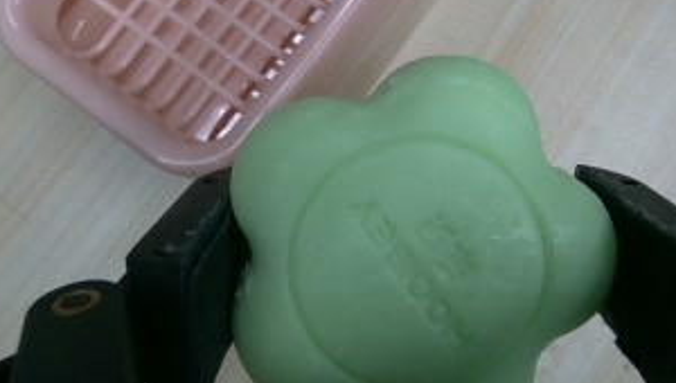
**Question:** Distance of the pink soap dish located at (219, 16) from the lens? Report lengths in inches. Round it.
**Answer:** 6 in

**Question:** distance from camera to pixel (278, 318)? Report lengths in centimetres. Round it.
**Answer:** 7 cm

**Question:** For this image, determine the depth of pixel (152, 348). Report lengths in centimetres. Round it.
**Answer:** 7 cm

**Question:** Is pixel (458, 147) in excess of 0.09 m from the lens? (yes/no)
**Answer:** no

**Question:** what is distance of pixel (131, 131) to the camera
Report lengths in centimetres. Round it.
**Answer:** 13 cm

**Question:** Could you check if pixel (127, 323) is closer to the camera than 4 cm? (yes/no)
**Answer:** no

